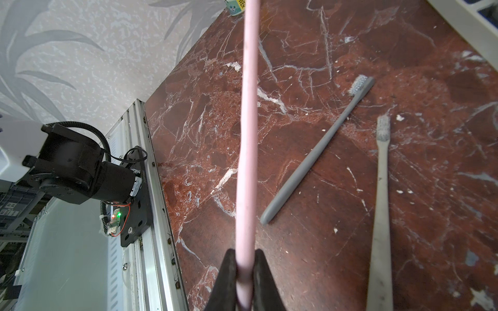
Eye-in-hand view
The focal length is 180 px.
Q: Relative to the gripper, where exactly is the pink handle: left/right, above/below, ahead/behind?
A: 0.002 m right, 0.048 m up and 0.013 m forward
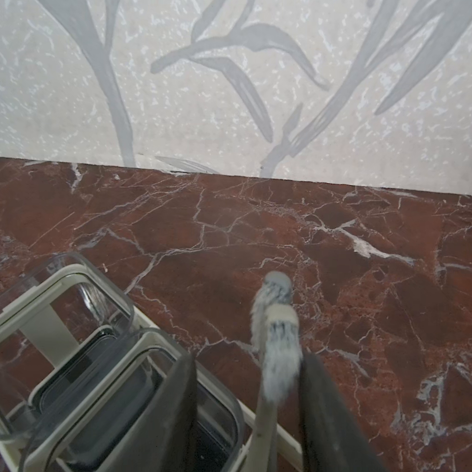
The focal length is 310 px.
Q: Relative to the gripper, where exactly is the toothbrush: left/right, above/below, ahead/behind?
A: 0.008 m right, 0.019 m up and 0.000 m back
